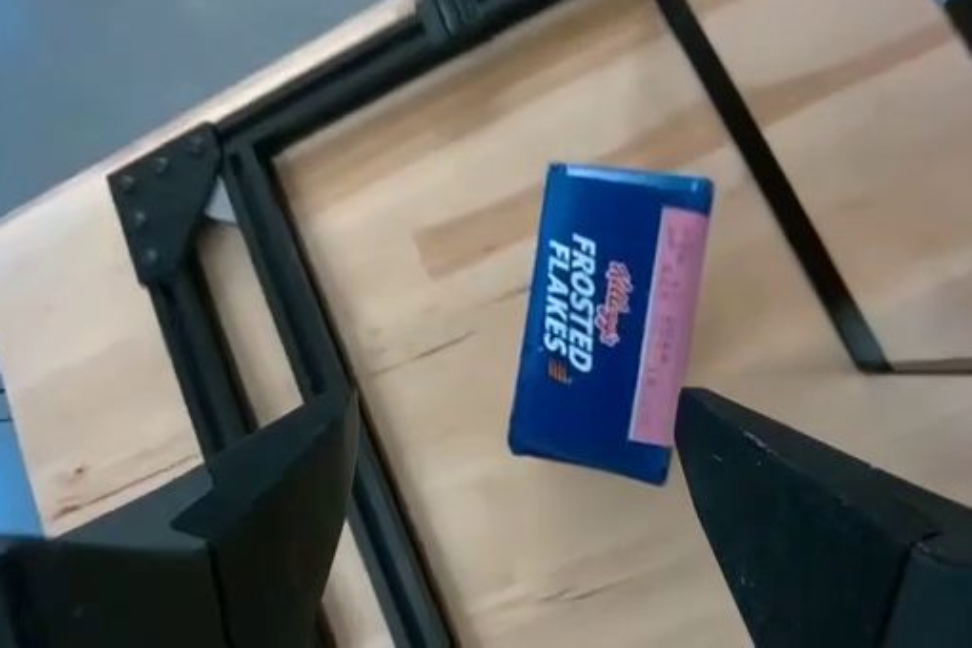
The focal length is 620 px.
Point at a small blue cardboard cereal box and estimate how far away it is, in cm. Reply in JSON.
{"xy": [624, 218], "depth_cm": 14.5}
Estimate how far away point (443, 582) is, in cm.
27.0
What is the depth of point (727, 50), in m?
0.266
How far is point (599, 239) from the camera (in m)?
0.146
